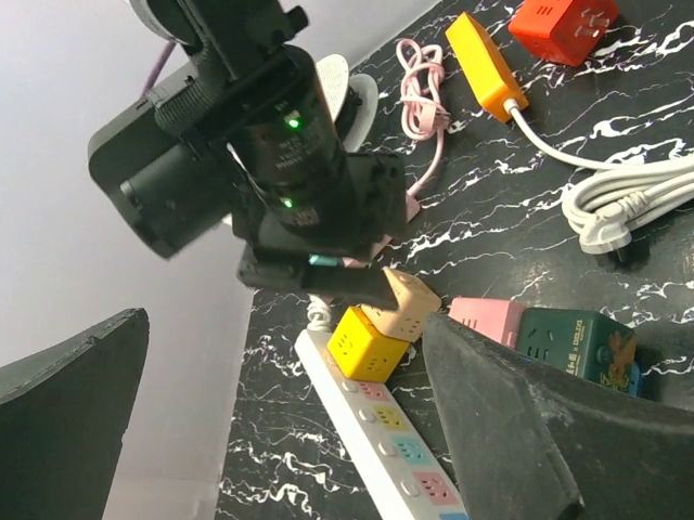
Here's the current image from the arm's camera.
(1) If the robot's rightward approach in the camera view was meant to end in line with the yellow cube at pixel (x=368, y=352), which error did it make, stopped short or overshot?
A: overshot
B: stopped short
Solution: B
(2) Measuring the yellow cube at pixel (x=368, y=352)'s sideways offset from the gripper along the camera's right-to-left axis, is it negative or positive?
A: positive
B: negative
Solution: B
